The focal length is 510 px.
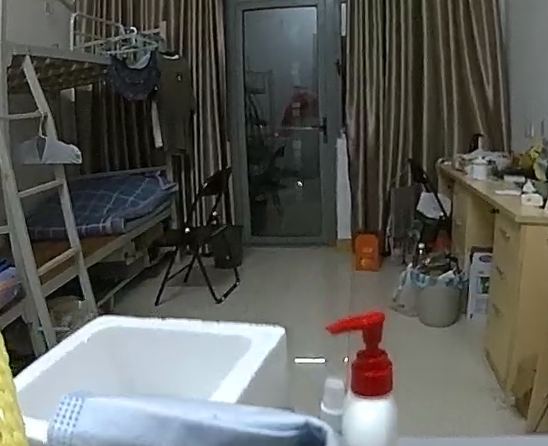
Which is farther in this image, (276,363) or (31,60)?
(31,60)

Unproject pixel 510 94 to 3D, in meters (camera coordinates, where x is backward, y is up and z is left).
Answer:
(-3.344, 1.015, -1.671)

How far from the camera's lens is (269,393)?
34.4cm

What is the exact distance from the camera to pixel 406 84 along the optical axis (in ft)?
11.493

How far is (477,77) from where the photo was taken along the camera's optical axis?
11.174ft

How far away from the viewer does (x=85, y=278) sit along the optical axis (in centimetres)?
210.1

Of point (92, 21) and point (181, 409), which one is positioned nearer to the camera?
point (181, 409)

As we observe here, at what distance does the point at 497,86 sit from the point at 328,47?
1.276 metres

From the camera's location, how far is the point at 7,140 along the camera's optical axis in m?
1.708

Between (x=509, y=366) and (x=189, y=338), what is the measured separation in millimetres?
1688

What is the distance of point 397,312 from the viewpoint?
105.06 inches

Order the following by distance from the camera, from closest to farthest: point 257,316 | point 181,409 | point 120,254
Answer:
point 181,409 < point 257,316 < point 120,254

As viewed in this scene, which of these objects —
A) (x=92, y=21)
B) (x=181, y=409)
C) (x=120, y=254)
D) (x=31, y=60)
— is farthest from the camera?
(x=92, y=21)

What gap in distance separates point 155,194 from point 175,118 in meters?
0.563

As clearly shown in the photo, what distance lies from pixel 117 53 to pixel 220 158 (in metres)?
1.288

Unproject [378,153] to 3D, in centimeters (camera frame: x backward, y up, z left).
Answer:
(-358.9, 51.4, -74.0)

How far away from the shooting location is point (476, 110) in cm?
344.9

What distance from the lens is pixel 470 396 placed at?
5.890 feet

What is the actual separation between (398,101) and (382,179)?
588mm

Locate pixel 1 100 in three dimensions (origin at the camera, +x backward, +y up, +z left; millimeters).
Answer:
(-1746, 528, 1065)

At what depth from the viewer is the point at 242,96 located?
387.7 cm

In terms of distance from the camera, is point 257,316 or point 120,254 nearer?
point 257,316

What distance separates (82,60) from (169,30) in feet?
4.440
